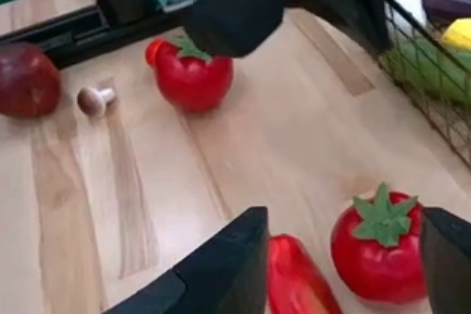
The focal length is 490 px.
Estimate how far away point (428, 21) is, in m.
0.484
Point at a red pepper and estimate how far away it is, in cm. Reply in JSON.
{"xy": [304, 305], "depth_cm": 28.3}
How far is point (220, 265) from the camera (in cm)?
7.7
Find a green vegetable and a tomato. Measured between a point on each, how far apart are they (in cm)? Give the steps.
Green vegetable: at (417, 65), depth ≈ 40.8 cm
Tomato: at (374, 248), depth ≈ 27.3 cm
Offset in the image plane ≈ 13.8 cm
Depth offset = 40.8 - 27.3 = 13.5 cm
Distance = sqrt(offset in the image plane^2 + depth offset^2) = sqrt(13.8^2 + 13.5^2) = 19.3 cm
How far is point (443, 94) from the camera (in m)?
0.404
